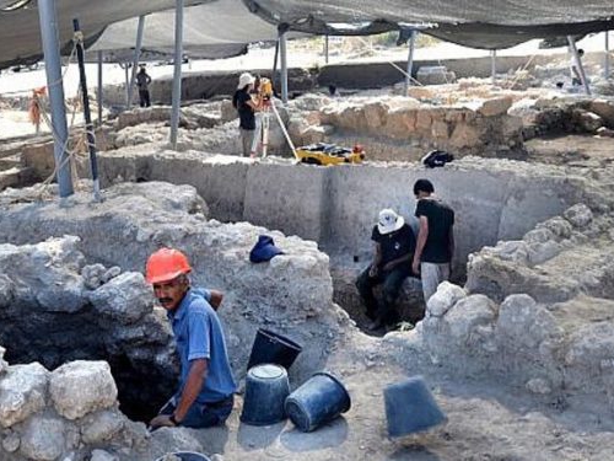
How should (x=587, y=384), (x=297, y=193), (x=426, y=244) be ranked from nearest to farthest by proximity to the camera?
(x=587, y=384) < (x=426, y=244) < (x=297, y=193)

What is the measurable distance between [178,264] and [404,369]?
1410 millimetres

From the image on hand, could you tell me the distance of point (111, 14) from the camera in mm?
9689

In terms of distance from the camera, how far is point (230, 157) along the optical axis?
29.3 feet

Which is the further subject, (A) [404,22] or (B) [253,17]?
(B) [253,17]

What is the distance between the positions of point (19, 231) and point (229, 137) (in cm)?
569

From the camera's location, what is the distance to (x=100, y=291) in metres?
4.80

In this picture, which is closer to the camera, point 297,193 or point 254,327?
point 254,327

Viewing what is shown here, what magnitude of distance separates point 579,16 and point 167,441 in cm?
659

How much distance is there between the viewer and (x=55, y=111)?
19.5ft

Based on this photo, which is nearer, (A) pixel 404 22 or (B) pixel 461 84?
(A) pixel 404 22

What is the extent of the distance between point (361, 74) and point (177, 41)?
48.6 feet

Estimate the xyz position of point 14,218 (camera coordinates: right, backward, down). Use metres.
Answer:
(-2.16, -6.05, -0.09)

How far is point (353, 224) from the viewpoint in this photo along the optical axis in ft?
27.5

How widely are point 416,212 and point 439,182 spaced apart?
955 mm

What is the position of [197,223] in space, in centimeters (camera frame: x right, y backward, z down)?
(-79, -585, -5)

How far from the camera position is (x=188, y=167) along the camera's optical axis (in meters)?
8.86

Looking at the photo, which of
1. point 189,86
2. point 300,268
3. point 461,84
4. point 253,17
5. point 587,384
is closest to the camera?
point 587,384

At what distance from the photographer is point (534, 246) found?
5464 millimetres

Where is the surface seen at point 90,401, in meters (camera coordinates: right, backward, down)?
(-0.90, -3.39, 0.71)

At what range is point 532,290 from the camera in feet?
15.9

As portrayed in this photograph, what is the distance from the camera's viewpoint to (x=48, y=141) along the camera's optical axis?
13.2m

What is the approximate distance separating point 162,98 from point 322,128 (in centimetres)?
1201
